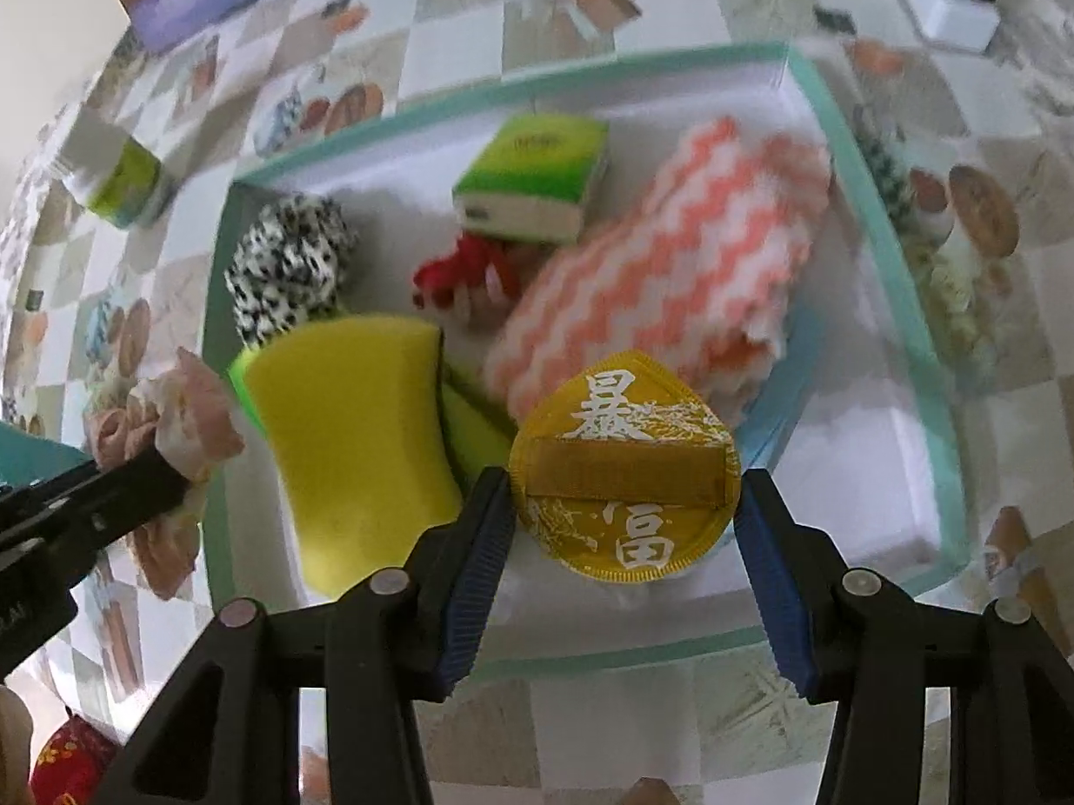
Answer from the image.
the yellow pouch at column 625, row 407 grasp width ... 1.8 inches
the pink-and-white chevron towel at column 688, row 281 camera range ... 6.1 inches
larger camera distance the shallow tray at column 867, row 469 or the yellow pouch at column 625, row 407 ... the shallow tray
